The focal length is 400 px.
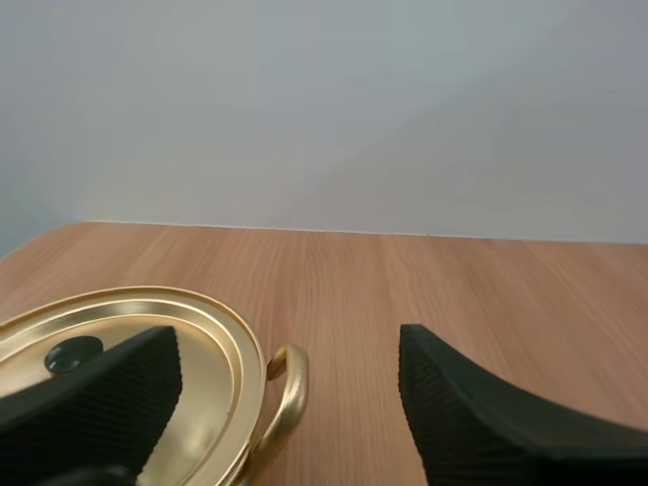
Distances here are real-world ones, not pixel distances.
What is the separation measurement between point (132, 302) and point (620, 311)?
1.425 ft

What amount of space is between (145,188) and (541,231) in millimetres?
496

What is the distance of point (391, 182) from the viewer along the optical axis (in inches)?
18.53

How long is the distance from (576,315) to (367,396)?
0.233 m

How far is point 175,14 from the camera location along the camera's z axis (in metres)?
0.384

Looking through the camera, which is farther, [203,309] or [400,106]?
[400,106]

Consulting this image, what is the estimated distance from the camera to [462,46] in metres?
0.399

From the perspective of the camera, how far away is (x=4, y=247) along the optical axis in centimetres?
51.1

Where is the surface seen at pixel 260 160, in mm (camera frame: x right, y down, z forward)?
(-82, -95, 459)

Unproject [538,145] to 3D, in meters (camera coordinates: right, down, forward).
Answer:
(0.237, -0.111, 0.448)

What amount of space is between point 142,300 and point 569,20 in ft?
1.517

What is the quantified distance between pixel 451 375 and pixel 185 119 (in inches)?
17.07

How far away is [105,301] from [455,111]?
379 millimetres

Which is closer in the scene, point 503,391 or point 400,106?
point 503,391

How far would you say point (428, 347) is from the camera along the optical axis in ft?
0.312

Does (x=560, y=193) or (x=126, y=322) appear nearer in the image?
(x=126, y=322)

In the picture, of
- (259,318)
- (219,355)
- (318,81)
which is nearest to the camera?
(219,355)

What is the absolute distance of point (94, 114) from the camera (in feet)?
1.421

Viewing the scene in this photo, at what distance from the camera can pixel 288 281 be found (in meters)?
0.403

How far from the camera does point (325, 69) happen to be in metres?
0.410

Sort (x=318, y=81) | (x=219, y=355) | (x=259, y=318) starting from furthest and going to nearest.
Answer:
(x=318, y=81)
(x=259, y=318)
(x=219, y=355)

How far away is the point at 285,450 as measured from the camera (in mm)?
242

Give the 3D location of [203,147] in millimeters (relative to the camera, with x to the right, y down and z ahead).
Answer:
(-147, -109, 451)
